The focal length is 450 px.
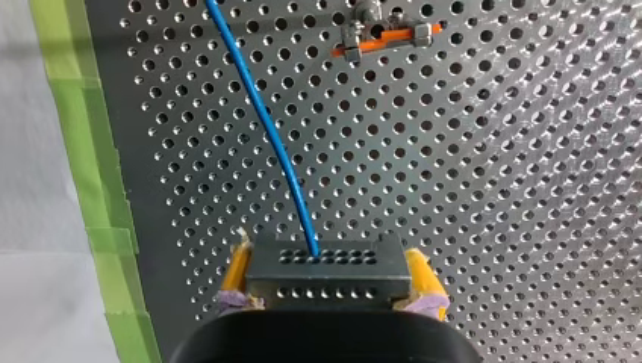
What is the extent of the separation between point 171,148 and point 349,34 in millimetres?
232

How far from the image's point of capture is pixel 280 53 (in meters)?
0.330

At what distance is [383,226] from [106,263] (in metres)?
0.249

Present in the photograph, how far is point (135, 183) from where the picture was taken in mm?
376

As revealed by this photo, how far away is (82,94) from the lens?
1.141ft

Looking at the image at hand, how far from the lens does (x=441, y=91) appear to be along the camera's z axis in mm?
331

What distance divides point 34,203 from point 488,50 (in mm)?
387

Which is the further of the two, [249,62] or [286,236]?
[286,236]

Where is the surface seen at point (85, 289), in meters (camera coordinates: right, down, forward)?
(-0.221, 0.089, 0.426)

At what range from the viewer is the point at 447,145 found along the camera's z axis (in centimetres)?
34.8

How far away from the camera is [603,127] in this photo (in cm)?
33.8

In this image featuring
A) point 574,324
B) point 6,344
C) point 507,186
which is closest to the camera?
point 507,186

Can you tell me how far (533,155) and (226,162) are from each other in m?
0.239

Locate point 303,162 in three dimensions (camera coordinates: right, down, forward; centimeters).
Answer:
(-1.5, -2.5, 36.0)

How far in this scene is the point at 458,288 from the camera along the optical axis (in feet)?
1.314

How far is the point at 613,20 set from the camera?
12.05 inches

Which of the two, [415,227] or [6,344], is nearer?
[415,227]

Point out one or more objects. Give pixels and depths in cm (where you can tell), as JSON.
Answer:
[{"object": "connector", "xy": [326, 273]}, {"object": "orange bar", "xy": [386, 34], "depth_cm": 16.6}, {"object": "blue cable", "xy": [268, 127]}]
